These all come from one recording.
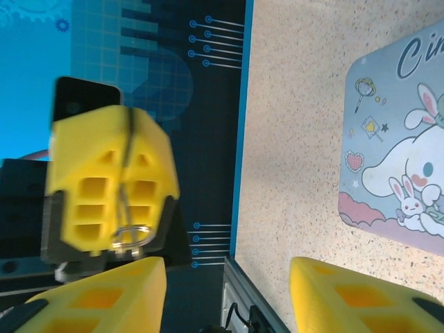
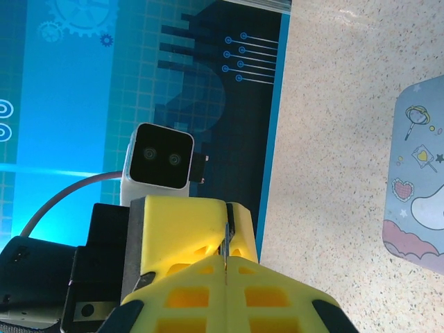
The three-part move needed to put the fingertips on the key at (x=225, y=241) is 0.0 cm left, 0.2 cm up and 1.2 cm forward.
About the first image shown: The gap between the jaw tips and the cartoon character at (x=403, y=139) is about 14.3 cm.
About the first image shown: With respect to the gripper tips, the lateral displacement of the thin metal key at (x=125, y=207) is 4.2 cm left.
